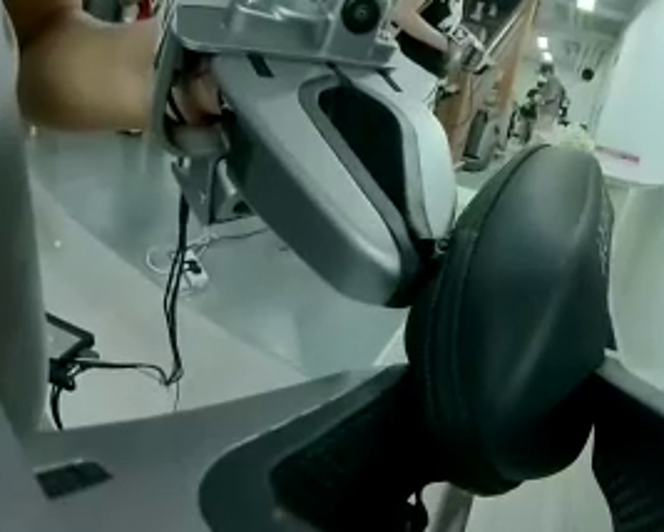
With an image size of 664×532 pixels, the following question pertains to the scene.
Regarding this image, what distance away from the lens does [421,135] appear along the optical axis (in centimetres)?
14.4

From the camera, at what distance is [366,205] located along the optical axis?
0.109m

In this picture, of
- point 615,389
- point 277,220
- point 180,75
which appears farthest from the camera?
point 180,75

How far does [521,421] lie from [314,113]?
115 millimetres

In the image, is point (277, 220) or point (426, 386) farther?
point (277, 220)

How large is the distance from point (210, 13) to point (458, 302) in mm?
139

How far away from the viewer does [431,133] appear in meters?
0.150

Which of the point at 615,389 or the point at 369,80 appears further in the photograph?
the point at 369,80

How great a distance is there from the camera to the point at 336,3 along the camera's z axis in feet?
0.463

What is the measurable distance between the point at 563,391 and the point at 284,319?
1.430 meters

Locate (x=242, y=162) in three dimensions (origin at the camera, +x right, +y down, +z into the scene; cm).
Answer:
(-3.0, -3.3, 12.9)

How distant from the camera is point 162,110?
15.6 cm

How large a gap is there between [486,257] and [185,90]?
0.139 meters

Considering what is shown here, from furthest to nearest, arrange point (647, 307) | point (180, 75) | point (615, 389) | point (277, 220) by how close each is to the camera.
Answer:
point (647, 307)
point (180, 75)
point (277, 220)
point (615, 389)

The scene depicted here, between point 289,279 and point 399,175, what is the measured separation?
158.0 cm

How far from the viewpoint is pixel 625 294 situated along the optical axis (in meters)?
1.214

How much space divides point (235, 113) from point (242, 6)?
4.9 cm

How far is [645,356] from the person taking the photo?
0.889m

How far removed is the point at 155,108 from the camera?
15.3cm

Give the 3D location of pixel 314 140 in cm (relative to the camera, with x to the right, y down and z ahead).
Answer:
(-0.7, -3.9, 12.0)

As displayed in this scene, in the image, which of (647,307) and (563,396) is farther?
(647,307)

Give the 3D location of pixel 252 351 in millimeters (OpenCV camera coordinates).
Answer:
(-272, 286, 1375)

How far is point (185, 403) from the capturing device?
133.9 centimetres
